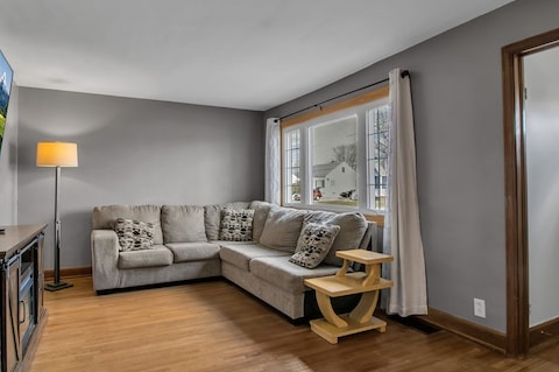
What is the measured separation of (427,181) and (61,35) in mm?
3168

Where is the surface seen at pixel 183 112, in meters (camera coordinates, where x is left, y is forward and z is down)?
(1.39, 4.89, -1.05)

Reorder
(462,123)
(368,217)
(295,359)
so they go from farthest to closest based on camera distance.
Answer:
1. (368,217)
2. (462,123)
3. (295,359)

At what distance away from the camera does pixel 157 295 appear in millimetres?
3531

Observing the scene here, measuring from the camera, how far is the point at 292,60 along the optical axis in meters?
3.32

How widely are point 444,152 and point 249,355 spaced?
2.10m

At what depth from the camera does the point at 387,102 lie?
11.1 feet

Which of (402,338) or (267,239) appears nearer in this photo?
(402,338)

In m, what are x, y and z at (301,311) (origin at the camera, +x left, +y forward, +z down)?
(-0.17, 2.83, 1.02)

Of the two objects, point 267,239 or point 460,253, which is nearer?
point 460,253

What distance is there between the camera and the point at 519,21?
239 centimetres

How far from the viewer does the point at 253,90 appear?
4330 millimetres

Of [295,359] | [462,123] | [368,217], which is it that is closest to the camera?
[295,359]

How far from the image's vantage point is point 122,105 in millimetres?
4493

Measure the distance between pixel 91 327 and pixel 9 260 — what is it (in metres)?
1.24

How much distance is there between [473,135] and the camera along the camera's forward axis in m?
2.63

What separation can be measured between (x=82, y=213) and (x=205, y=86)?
7.35 ft

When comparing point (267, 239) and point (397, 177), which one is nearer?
point (397, 177)

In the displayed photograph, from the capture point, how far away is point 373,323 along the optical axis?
109 inches

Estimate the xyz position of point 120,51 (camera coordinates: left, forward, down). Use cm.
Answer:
(141, 298, -119)

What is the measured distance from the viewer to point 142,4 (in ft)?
7.33

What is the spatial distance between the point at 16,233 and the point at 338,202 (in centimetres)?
309

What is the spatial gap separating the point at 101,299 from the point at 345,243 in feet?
8.12
